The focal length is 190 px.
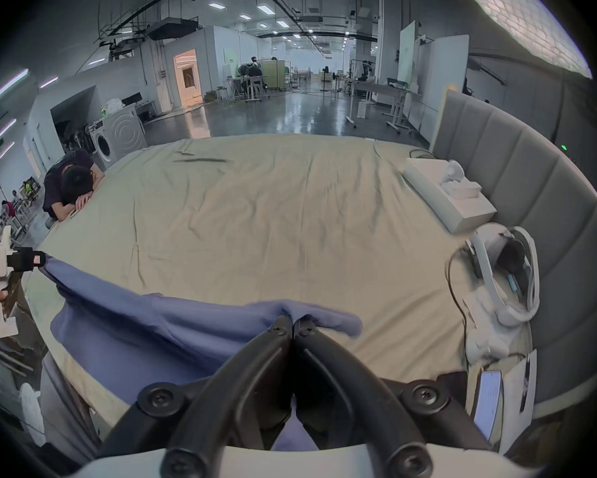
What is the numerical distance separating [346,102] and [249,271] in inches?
211.58

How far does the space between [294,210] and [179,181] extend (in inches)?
17.17

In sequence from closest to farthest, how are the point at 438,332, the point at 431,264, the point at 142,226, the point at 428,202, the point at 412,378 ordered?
the point at 412,378
the point at 438,332
the point at 431,264
the point at 142,226
the point at 428,202

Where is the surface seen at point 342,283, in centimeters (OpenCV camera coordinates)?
(7.8, 7.7, 32.5)

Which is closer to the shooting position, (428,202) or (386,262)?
(386,262)

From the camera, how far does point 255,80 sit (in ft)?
14.177

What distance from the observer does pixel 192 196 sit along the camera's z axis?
0.495 m

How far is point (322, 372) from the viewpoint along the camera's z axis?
63 millimetres

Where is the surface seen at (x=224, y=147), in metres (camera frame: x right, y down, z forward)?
(-0.326, -0.407, 0.746)

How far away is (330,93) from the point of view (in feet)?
15.890

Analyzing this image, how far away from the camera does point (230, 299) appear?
301 millimetres

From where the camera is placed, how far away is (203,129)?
292.5cm

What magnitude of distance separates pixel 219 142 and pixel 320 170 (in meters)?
0.550

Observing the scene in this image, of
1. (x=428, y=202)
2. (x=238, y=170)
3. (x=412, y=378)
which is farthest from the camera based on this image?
(x=238, y=170)

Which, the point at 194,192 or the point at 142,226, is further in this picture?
the point at 194,192

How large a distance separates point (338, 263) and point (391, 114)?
4.622 meters

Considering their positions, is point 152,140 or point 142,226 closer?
point 142,226

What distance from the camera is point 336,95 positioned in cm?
467.5

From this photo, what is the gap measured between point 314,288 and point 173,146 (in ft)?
3.580

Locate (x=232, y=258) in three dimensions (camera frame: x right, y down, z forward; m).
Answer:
(-0.127, 0.039, 0.357)

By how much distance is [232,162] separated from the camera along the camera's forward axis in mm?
632

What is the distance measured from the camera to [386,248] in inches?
14.79

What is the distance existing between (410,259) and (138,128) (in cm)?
329.0
